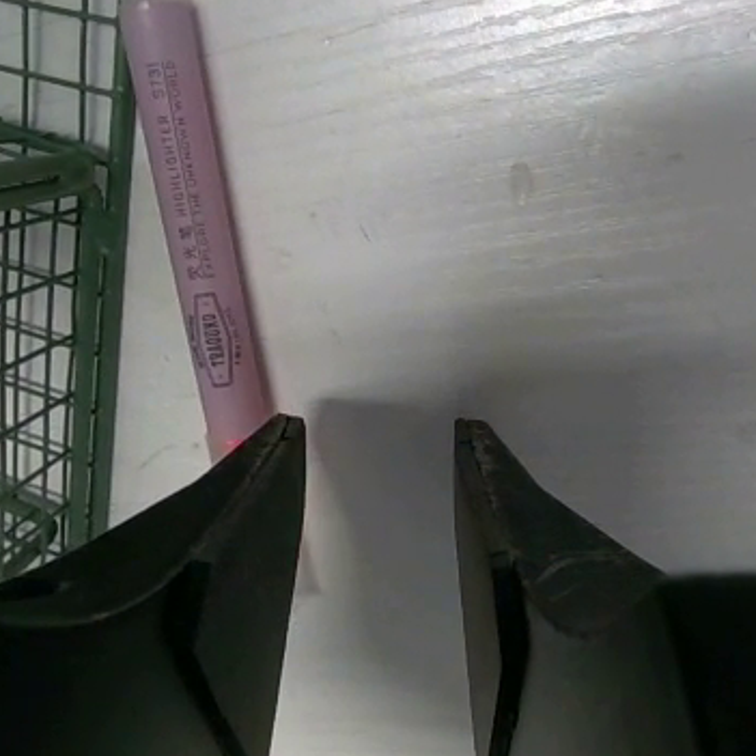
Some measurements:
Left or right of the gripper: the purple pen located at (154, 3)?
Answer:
Left.
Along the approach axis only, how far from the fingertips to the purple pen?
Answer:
Approximately 4.8 cm.
